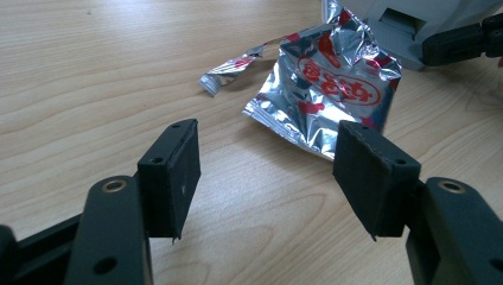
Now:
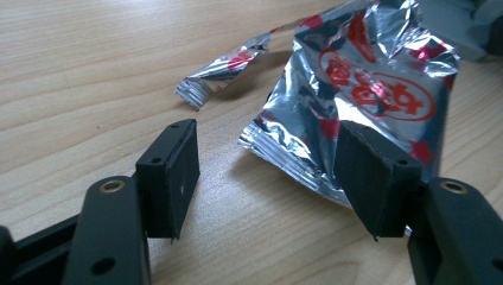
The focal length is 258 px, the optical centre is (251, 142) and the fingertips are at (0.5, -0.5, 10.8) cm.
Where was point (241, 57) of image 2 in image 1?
[243, 60]
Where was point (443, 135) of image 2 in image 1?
[386, 116]
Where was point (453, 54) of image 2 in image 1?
[397, 63]
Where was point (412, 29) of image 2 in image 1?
[366, 45]
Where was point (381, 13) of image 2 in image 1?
[343, 34]
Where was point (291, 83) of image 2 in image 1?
[278, 76]
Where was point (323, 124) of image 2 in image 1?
[300, 104]
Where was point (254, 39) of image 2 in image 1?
[252, 50]
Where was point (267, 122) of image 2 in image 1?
[262, 100]
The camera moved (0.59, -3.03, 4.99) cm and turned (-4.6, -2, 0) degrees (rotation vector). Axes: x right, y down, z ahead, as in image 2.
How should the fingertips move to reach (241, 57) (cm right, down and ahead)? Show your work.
Match in image 1: (243, 60)
Lens distortion: small
With the camera's turn undone = (243, 60) rotated by (4.6, 2, 0) degrees = (252, 37)
Shift in y = 37 - 57 = -20 px
Pixels from centre = 37 - 142 = -105 px
Depth = (focal length * move down - pixels from centre * move ahead) / shift = (258 * (-3.03) - (-105) * 4.99) / (-20) = (-781.74 - (-523.95)) / (-20) = -257.79 / (-20) = 12.9 cm
Right of the camera = (x - centre x) * depth / focal length = (241 - 251) * 12.9 / 258 = -0.5 cm
Down from the camera = (y - centre y) * depth / focal length = (57 - 142) * 12.9 / 258 = -4.2 cm
Offset = (right, down, depth) - fingertips = (-0.5, -4.2, 12.9) - (0.5, -0.5, 10.8) = (-1.0, -3.7, 2.1) cm
Is that point where the fingertips would close? no
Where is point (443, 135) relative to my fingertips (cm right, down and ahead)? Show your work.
Match in image 1: (386, 116)
Lens distortion: small
With the camera's turn undone = (386, 116) rotated by (4.6, 2, 0) degrees = (399, 94)
Shift in x = 399 - 443 = -44 px
Pixels from centre = 399 - 251 = 148 px
Depth = (focal length * move right - pixels from centre * move ahead) / shift = (258 * 0.59 - 148 * 4.99) / (-44) = (152.22 - 738.52) / (-44) = -586.3 / (-44) = 13.3 cm
Right of the camera = (x - centre x) * depth / focal length = (443 - 251) * 13.3 / 258 = 9.9 cm
Down from the camera = (y - centre y) * depth / focal length = (135 - 142) * 13.3 / 258 = -0.4 cm
Offset = (right, down, depth) - fingertips = (9.9, -0.4, 13.3) - (0.5, -0.5, 10.8) = (9.4, 0.1, 2.5) cm
Is that point where the fingertips would close? no
